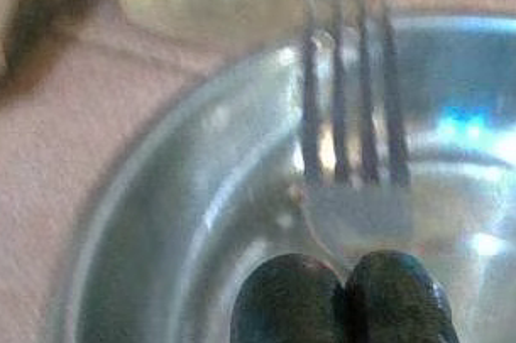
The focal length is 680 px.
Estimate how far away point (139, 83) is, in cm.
18.6
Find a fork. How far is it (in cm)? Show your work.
Location: (354, 151)
Edge pixels: (302, 128), (403, 122)
Apparent size = √((403 − 302)² + (128 − 122)²) = 101 px
Real size ≈ 2.5 cm
Depth = focal length × real size ÷ apparent size = 680 × 2.5 ÷ 101 = 16.8 cm
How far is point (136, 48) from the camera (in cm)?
19.4
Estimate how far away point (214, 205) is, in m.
0.152
